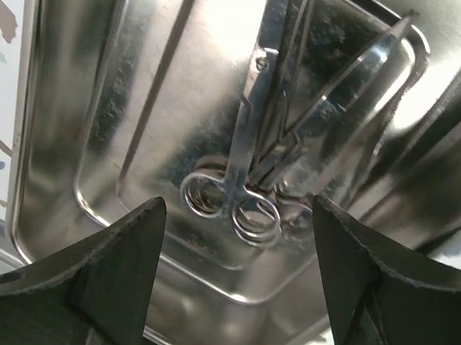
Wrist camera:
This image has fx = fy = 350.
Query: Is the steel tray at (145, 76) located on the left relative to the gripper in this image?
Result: Yes
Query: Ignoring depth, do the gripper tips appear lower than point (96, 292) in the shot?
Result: No
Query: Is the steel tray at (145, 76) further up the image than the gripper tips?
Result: Yes
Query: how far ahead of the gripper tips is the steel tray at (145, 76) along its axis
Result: Roughly 2.0 in
